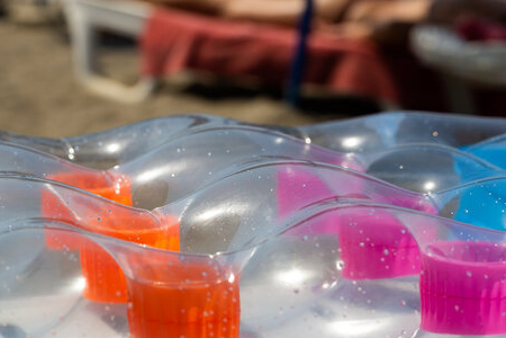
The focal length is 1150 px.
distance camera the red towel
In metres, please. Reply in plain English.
The red towel has a depth from the camera of 3.90 metres.

